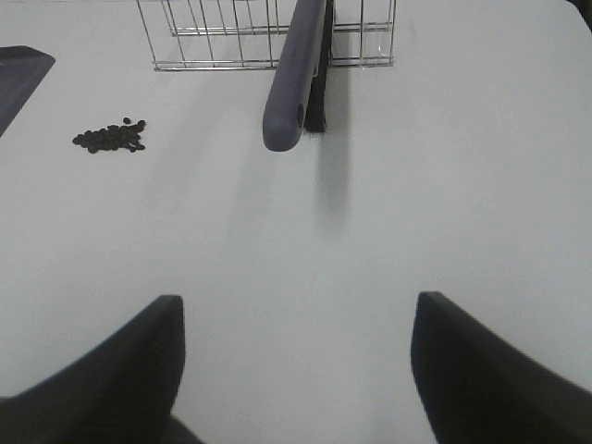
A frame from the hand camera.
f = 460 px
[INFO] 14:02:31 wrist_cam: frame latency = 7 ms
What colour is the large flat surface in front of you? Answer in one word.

White

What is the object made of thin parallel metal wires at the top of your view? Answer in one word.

Rack

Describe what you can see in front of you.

A pale, mostly empty surface stretches out in front of me, with my two dark gripper fingers at the bottom of the view. Near the top is a metal wire rack with a long, dark, round-ended object beside it, and a small pile of dark bean-like pieces lies to the left.

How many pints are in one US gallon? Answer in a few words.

Eight pints

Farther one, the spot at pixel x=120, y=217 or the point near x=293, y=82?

The spot at pixel x=120, y=217

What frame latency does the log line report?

7 ms

